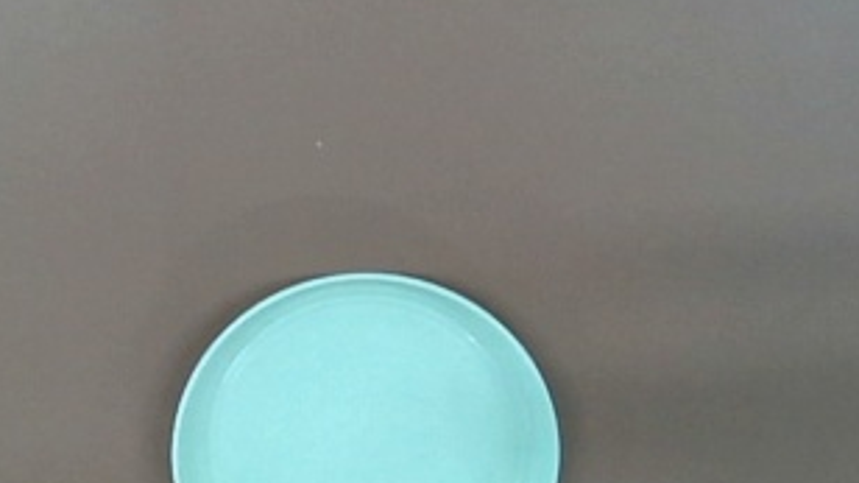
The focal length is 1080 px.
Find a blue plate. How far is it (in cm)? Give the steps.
Location: (366, 450)
Opposite edges: (174, 455), (559, 455)
Span in the image = 559 - 174 = 385 px
Actual span ≈ 19.7 cm
Distance from the camera = focal length × actual span / span in the image = 1080 × 19.7 / 385 = 55.3 cm
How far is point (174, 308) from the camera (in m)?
0.562
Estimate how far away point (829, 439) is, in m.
0.569
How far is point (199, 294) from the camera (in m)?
0.560
